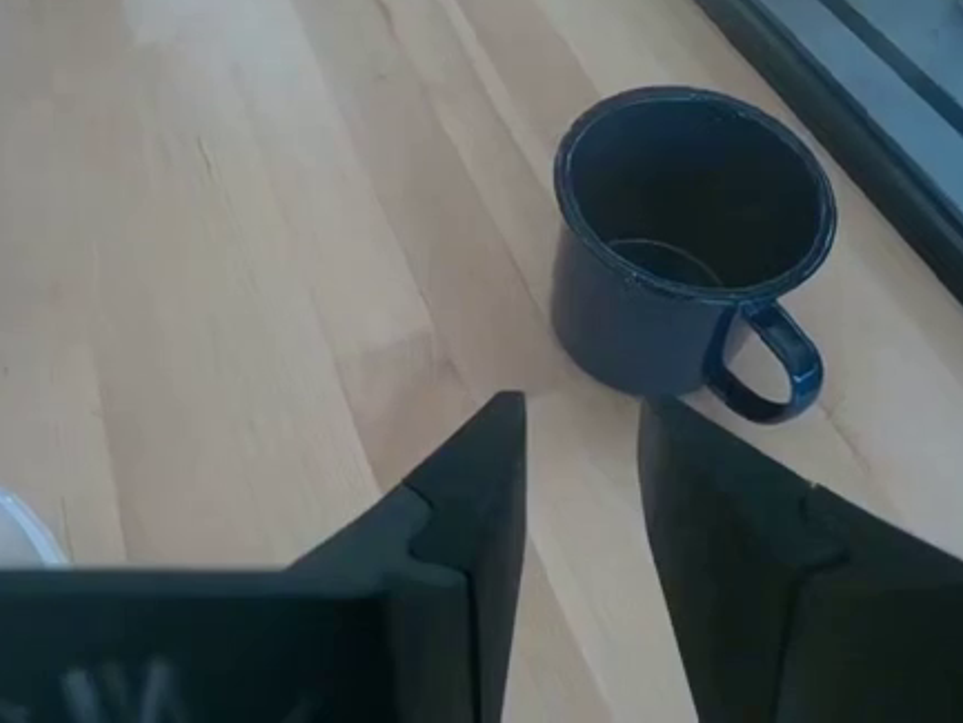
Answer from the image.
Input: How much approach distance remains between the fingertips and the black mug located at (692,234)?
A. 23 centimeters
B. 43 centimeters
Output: A. 23 centimeters
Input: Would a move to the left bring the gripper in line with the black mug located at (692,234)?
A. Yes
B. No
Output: B. No
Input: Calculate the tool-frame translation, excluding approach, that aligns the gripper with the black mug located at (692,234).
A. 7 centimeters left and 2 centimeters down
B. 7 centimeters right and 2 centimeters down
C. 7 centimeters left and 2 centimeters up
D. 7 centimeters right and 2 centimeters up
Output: B. 7 centimeters right and 2 centimeters down
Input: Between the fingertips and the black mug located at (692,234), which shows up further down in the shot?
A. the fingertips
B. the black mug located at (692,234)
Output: A. the fingertips
